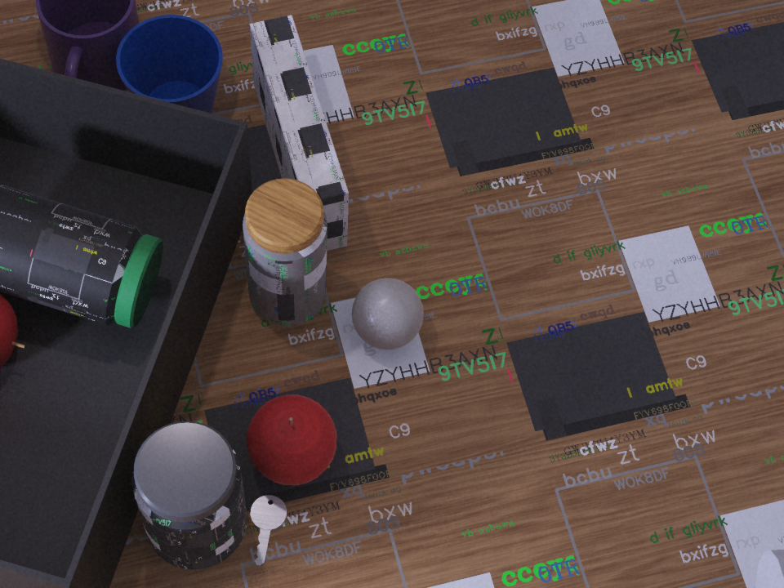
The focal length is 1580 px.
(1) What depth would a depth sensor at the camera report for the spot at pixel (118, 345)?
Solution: 1.25 meters.
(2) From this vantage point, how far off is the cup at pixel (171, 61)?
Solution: 1.34 meters.
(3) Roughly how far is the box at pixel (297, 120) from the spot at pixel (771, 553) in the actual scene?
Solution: 0.59 meters.
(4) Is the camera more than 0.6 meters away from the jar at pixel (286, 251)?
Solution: Yes.
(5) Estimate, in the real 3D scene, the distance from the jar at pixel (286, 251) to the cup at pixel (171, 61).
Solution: 0.28 meters.
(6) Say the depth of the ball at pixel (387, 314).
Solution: 1.22 meters.
